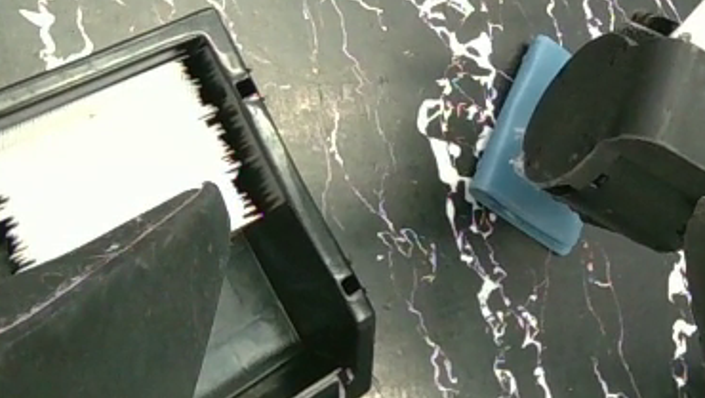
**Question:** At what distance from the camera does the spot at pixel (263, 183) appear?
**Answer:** approx. 34.7 centimeters

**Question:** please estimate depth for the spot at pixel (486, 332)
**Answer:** approx. 45.1 centimeters

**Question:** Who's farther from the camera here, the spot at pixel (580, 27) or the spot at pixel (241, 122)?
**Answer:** the spot at pixel (580, 27)

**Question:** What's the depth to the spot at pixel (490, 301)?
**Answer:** approx. 45.4 centimeters

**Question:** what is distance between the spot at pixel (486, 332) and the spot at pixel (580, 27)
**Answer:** approx. 19.7 centimeters

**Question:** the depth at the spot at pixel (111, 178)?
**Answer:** approx. 32.8 centimeters

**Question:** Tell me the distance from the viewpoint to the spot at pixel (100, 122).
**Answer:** approx. 32.7 centimeters

